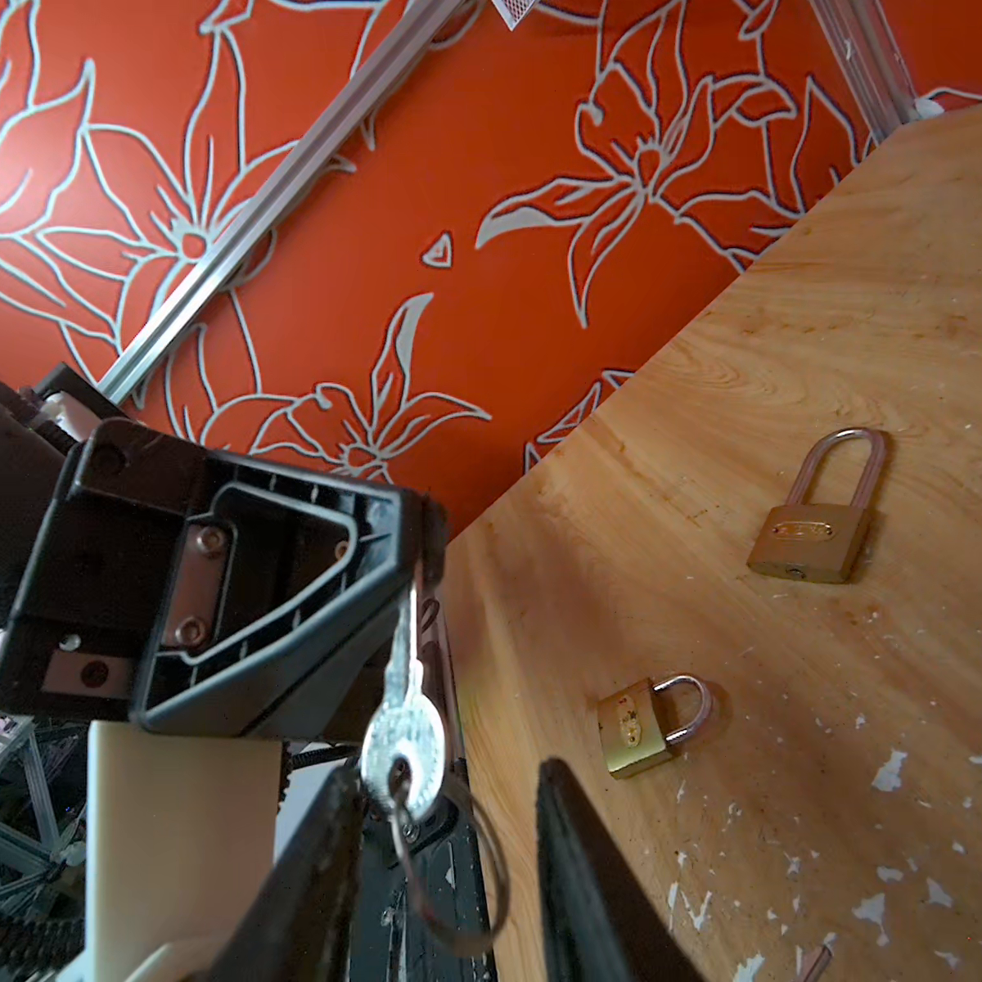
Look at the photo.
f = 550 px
Prompt: Would you mind estimating how wide the padlock at pixel <808, 543> is in inches? Return JSON.
Response: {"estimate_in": 2.2}

Prompt: Which of the two, the key at pixel <404, 734> or the padlock at pixel <808, 543>, is further from the camera? Return JSON.
Response: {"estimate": "padlock"}

